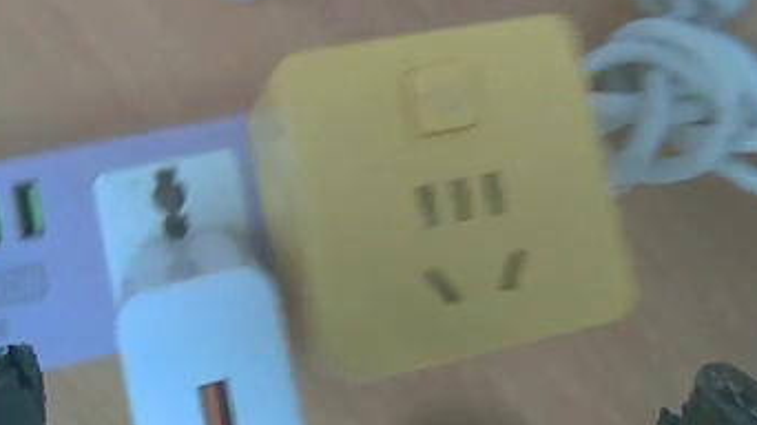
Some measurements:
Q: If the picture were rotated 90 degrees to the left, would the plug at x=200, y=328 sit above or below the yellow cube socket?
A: Below
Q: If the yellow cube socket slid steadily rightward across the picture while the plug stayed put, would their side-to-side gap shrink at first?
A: No
